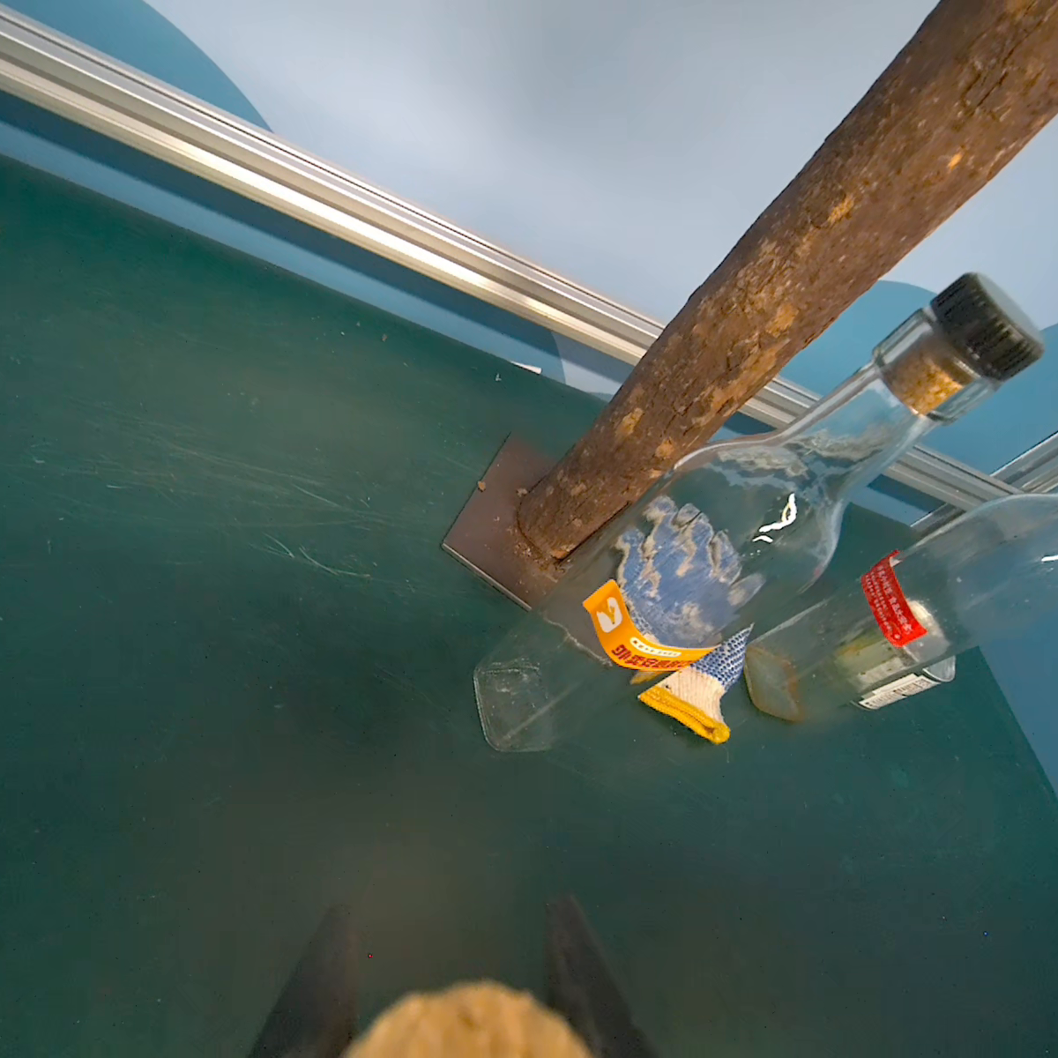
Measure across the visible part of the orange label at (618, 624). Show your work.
Real size ≈ 4.8 cm
Endpoints: (584, 601), (682, 667)
Size in pixels = √((682 − 584)² + (667 − 601)²) = 118 px
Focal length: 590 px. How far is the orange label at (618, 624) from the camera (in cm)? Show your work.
Depth = focal length × real size / size in pixels = 590 × 4.8 / 118 = 24.0 cm
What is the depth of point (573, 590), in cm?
26.2
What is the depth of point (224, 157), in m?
0.38
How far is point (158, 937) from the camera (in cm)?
23.5
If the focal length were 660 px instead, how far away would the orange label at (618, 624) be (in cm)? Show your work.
Depth = focal length × real size / size in pixels = 660 × 4.8 / 118 = 26.8 cm
